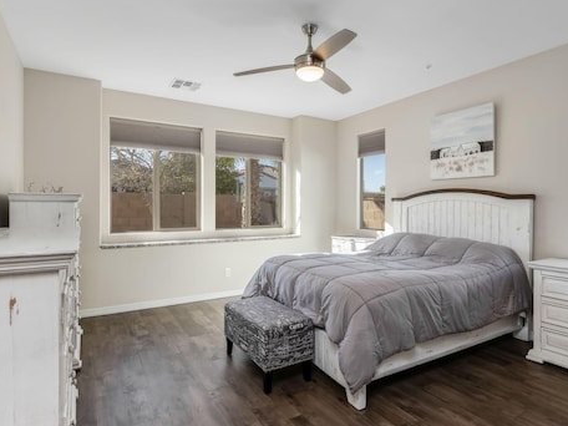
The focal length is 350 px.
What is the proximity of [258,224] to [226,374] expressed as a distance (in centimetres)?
305

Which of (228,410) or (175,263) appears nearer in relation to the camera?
(228,410)

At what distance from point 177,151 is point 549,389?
4.57 meters

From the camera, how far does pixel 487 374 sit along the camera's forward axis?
8.70 ft

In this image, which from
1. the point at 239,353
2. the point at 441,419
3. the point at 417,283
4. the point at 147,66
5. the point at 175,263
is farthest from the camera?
the point at 175,263

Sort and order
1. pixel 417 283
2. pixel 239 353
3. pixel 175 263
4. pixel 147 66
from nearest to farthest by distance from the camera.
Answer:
pixel 417 283 < pixel 239 353 < pixel 147 66 < pixel 175 263

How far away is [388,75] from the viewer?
3.84m

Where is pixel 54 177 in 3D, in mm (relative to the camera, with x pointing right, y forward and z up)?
(-2451, 3848, 378)

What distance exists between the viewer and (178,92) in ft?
14.6

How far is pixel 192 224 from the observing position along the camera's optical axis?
198 inches

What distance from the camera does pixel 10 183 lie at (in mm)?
3075

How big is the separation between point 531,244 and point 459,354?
1.26m

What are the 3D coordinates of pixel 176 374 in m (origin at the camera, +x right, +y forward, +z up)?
(-0.81, 2.69, -1.22)

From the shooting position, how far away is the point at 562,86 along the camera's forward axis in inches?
122

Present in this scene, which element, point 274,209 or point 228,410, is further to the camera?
point 274,209

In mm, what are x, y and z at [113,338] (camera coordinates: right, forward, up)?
(-1616, 3414, -1192)

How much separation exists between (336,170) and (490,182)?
8.57 ft

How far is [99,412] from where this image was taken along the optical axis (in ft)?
7.23

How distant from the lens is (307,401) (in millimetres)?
2315

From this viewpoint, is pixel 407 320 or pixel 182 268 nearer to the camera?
pixel 407 320

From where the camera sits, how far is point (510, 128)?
3.51m

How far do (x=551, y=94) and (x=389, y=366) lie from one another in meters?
2.87

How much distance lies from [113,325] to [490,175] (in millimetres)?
4252
